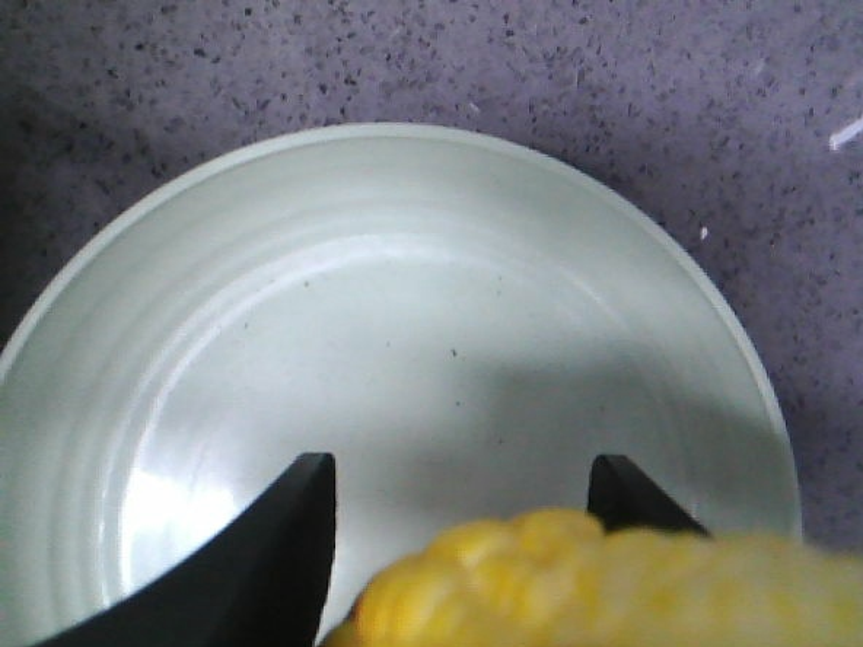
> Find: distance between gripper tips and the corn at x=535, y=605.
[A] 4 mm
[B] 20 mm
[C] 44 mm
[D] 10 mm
C
